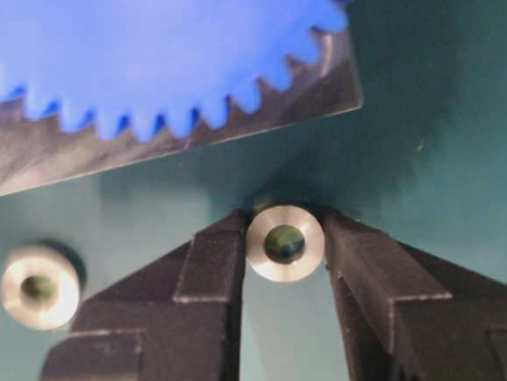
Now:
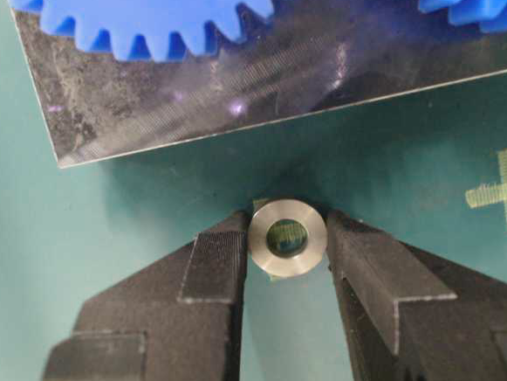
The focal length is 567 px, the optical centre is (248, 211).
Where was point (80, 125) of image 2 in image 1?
out of view
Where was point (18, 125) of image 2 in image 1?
out of view
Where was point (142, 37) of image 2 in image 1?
moved
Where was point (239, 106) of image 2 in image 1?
out of view
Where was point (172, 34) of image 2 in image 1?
moved
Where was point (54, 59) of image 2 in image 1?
out of view
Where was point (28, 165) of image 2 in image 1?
out of view
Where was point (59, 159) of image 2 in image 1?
out of view
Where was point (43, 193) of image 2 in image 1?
out of view
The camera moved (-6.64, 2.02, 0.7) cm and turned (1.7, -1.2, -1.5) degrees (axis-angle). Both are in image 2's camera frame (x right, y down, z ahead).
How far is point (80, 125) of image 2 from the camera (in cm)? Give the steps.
Same point in image 1: out of view, so can't triangulate
Estimated depth ≈ 14.1 cm
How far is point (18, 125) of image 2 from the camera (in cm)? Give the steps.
Same point in image 1: out of view, so can't triangulate
Estimated depth ≈ 16.7 cm
